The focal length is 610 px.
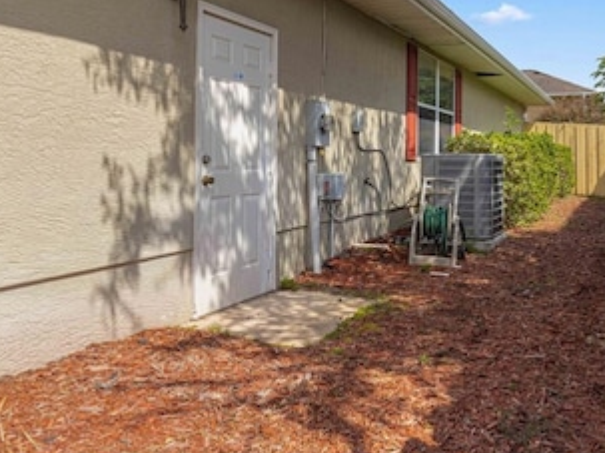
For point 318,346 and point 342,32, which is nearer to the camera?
point 318,346

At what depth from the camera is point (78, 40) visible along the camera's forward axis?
3.87 m

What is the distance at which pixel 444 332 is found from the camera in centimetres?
437

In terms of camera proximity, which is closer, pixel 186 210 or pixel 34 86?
pixel 34 86

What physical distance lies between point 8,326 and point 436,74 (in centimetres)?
865

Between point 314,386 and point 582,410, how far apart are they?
1.39 meters

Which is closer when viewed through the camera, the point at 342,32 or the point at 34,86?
the point at 34,86

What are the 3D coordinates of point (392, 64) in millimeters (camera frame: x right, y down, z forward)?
(1319, -2357, 8638)

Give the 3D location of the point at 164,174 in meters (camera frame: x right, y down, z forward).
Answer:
(-0.97, -0.39, 4.59)

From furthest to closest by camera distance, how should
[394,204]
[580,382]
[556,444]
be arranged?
[394,204] → [580,382] → [556,444]

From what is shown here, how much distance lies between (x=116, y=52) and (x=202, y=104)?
2.93 ft

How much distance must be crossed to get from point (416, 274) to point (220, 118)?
2.72m

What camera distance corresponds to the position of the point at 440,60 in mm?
10713

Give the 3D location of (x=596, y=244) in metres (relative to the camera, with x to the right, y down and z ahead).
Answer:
(4.01, 0.25, 7.96)

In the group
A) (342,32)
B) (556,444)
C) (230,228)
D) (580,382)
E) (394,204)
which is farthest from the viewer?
(394,204)

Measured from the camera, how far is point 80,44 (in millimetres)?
3889

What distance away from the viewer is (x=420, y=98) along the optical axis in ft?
32.5

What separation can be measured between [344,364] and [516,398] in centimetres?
107

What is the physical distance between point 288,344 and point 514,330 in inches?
62.8

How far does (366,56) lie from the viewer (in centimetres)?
777

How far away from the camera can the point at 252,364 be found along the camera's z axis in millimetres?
3897

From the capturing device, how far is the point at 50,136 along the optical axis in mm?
3776

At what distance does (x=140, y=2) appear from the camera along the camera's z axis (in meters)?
4.27
